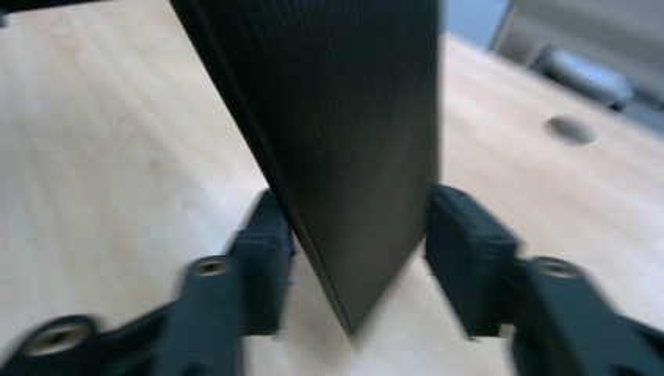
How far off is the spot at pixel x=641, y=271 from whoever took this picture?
Somewhere near 25.5 centimeters.

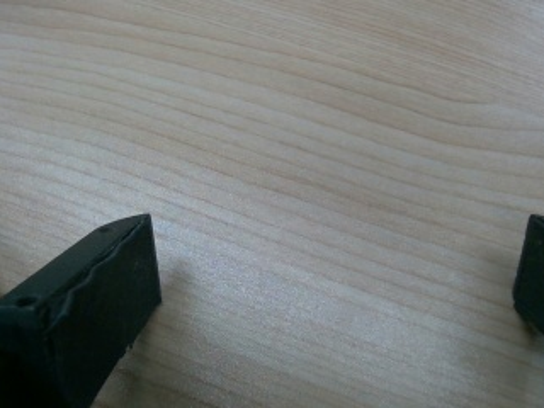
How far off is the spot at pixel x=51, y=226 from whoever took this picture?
Somewhere near 10.9 centimeters.

